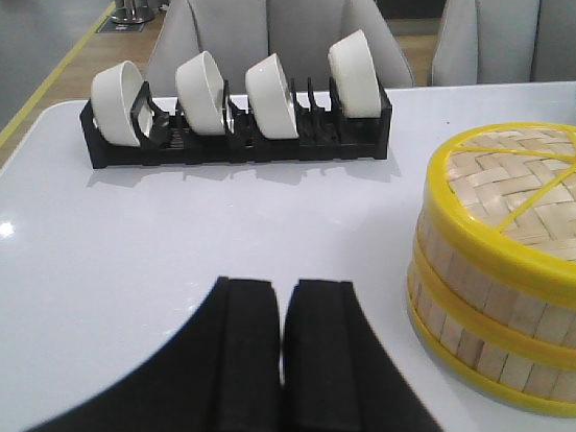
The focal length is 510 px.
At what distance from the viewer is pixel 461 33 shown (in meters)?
0.97

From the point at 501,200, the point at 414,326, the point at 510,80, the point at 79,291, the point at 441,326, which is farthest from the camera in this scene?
the point at 510,80

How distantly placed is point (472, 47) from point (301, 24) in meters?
0.33

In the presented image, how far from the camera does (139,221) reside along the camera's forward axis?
0.60m

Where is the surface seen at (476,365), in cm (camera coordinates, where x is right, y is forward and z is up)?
(15.0, 41.5, -11.9)

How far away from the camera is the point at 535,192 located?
37.6 centimetres

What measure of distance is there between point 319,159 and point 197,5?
43.5 cm

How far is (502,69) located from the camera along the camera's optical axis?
3.366 ft

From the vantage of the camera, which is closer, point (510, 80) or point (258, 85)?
point (258, 85)

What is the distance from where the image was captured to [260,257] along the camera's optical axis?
1.810ft

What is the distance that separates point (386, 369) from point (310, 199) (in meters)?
0.55

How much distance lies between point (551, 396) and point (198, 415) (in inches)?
15.83

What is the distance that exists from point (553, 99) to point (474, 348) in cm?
60.1

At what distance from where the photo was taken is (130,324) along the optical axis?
48.0cm

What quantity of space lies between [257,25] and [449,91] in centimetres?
38.2

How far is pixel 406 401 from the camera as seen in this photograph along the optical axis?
82 mm

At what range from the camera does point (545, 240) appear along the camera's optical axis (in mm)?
348

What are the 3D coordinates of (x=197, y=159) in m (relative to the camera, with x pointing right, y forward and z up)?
(-0.123, 0.695, 0.078)

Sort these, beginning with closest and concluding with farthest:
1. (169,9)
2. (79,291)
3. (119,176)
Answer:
(79,291), (119,176), (169,9)

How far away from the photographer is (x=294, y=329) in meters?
0.10

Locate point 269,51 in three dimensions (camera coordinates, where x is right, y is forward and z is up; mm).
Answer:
(-36, 1000, 324)

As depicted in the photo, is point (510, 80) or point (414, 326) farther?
point (510, 80)

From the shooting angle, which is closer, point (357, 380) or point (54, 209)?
point (357, 380)
